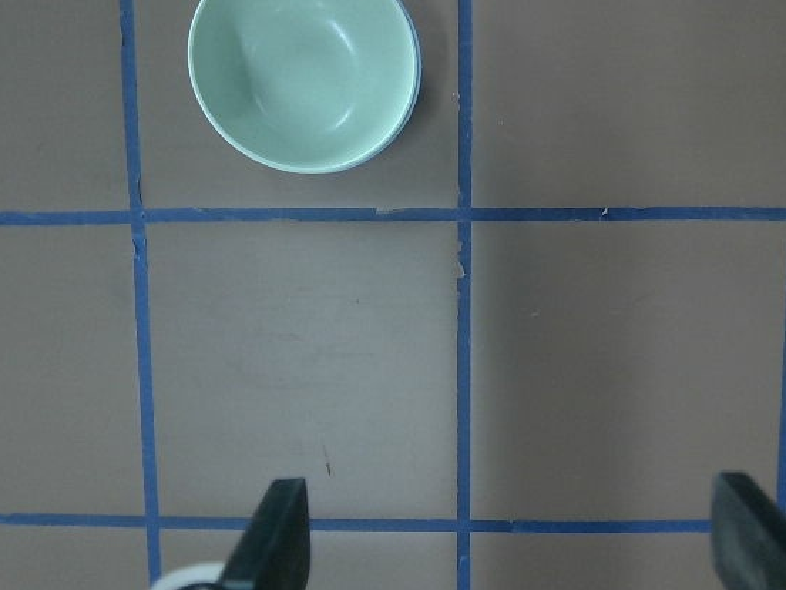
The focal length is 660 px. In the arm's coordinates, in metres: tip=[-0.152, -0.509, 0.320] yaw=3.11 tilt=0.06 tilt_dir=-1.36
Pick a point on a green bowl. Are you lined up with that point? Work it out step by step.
Green bowl: pixel (301, 60)
Going straight down, the gripper lands at: (481, 306)
Error right in the picture ≈ -0.122 m
Error up in the picture ≈ 0.179 m
Picture right, in the arm's axes = (cos(yaw), sin(yaw)) = (cos(3.11), sin(3.11)) = (-1.000, 0.032)
Picture up, in the arm's axes = (-sin(yaw), cos(yaw)) = (-0.032, -1.000)
Move = error right · picture right + error up · picture up = -0.122 · (-1.000, 0.032) + 0.179 · (-0.032, -1.000) = (0.116, -0.183) m
Goal = tip + move = (-0.152, -0.509) + (0.116, -0.183) = (-0.036, -0.692) m
Distance to move = √(0.116² + (-0.183)²) = 0.217 m
Lined up (within 0.02 m)? 0.217 ≥ 0.02, so no
